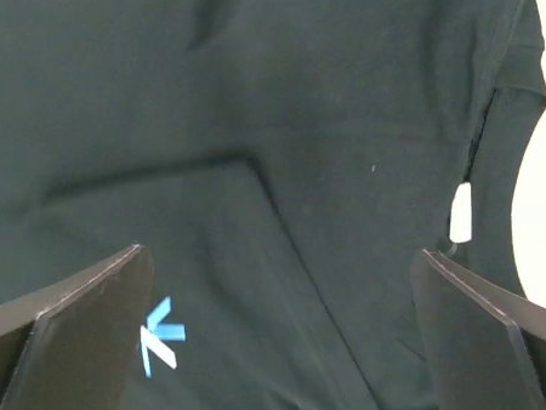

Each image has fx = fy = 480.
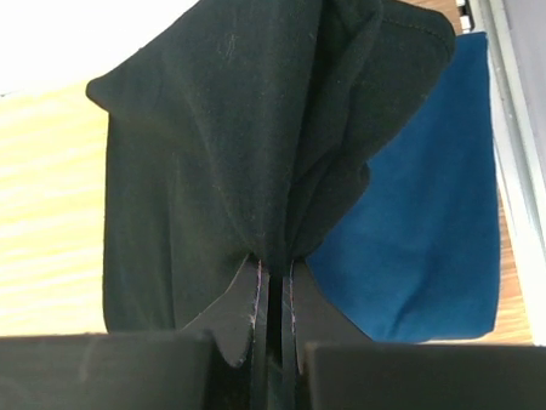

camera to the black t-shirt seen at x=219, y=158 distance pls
0.148 m
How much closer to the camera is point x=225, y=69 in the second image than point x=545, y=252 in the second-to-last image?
0.103 m
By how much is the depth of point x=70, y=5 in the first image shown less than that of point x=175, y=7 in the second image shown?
0.098 m
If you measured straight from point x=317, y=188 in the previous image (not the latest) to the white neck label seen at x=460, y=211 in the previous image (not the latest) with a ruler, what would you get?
0.081 m
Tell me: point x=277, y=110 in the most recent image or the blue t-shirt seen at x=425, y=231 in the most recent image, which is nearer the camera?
Point x=277, y=110 in the most recent image
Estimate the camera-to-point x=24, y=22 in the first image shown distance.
0.270 m
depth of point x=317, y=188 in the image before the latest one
0.269 m
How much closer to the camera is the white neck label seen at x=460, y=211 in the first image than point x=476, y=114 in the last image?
0.045 m
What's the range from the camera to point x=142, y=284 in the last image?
0.311 m
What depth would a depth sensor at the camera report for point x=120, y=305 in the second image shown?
0.335 m
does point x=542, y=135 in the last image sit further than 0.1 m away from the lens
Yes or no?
Yes
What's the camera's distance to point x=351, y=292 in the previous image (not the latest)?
0.279 m
